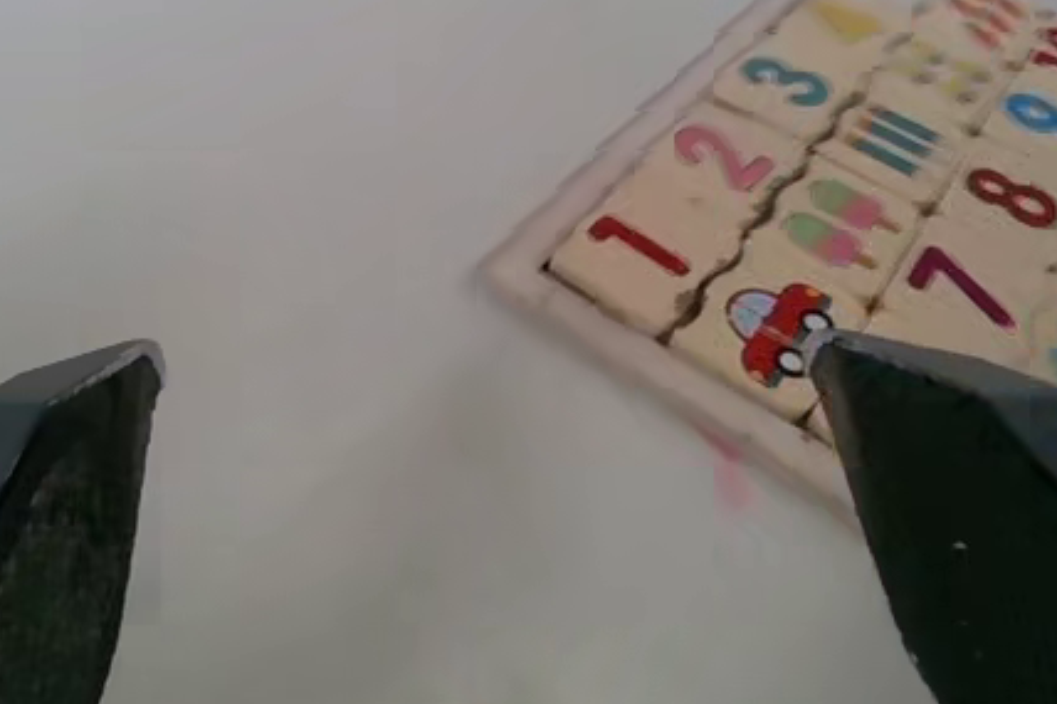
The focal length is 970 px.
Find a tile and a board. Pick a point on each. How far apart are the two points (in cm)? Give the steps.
Tile: pixel (845, 230), depth ≈ 20.4 cm
Board: pixel (905, 151), depth ≈ 22.4 cm
Offset across the image ≈ 3.0 cm
Depth offset = 22.4 - 20.4 = 2.0 cm
Total distance = sqrt(offset across the image^2 + depth offset^2) = sqrt(3.0^2 + 2.0^2) = 3.6 cm
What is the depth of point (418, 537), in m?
0.155
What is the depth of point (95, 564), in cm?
8.2
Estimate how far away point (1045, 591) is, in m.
0.067
